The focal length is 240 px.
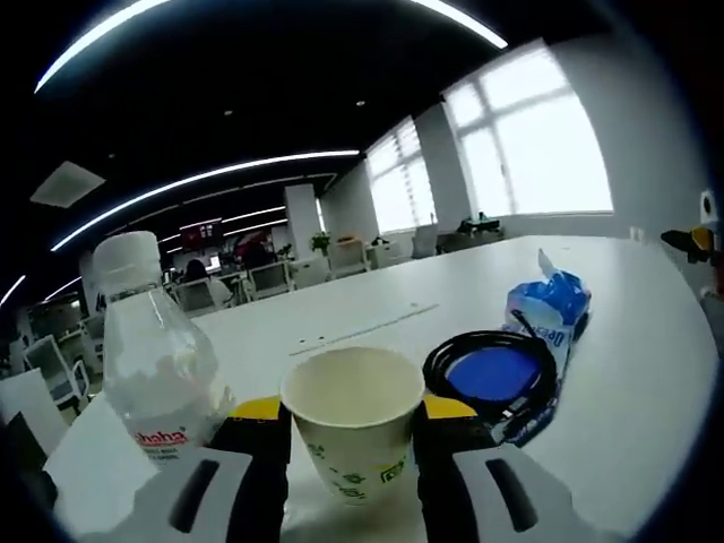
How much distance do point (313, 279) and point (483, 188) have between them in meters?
2.300

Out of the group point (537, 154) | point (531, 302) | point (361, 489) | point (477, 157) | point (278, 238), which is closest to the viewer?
point (361, 489)

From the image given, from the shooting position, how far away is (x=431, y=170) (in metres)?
3.000

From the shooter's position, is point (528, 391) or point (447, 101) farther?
point (447, 101)

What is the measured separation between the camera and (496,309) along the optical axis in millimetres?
377

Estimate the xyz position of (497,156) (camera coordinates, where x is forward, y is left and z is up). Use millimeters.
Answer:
(2046, -1520, 1409)

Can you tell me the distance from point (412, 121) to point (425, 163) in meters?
0.830

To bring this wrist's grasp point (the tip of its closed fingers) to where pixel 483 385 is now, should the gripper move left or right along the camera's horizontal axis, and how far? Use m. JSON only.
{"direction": "right", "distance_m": 0.115}

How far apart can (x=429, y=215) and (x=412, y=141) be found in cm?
124.8

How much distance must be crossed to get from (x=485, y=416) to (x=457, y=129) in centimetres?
326.7

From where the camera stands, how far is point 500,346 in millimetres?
232

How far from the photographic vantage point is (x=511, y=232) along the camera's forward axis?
7.068 ft

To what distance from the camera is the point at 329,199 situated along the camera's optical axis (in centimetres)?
537.5

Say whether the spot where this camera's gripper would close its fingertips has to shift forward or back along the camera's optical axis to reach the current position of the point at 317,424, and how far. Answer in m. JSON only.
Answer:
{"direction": "back", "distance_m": 0.050}

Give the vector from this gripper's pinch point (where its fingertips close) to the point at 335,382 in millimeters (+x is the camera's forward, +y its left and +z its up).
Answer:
(-25, 8, 7)

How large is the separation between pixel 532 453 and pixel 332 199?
5.710m

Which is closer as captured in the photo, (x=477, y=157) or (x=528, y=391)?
(x=528, y=391)

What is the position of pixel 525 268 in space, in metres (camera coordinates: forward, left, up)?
(0.587, -0.493, 0.047)

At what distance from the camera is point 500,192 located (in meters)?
2.175

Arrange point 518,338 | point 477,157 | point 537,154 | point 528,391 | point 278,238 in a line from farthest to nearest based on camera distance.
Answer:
point 278,238, point 477,157, point 537,154, point 518,338, point 528,391

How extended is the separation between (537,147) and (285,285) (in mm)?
3085

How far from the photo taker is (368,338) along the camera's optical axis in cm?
38.0

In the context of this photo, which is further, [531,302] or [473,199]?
[473,199]

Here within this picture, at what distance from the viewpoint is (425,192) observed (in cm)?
334.9

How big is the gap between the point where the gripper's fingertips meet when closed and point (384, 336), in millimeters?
258

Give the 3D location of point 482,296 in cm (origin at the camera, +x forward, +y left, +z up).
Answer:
(45.4, -25.7, -2.6)

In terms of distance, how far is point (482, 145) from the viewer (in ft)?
7.105
